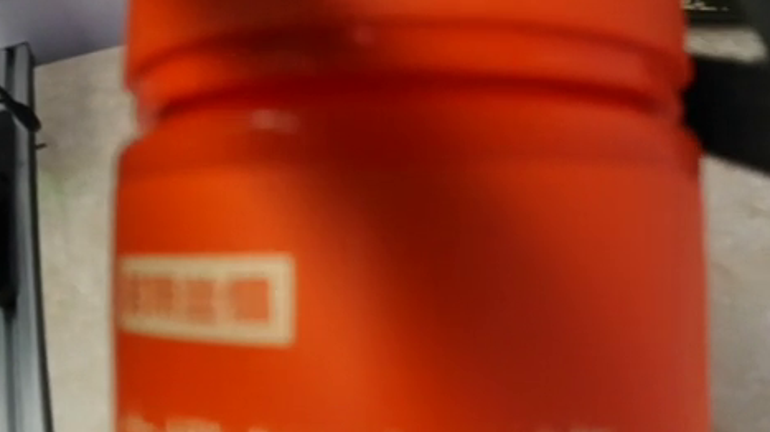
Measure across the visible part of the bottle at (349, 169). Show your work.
Actual size ~ 4.3 cm
Endpoints: (121, 169), (698, 169)
Size in pixels = 698 - 121 = 577 px
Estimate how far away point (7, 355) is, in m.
0.42
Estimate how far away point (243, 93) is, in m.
0.06
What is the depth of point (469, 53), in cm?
5.1
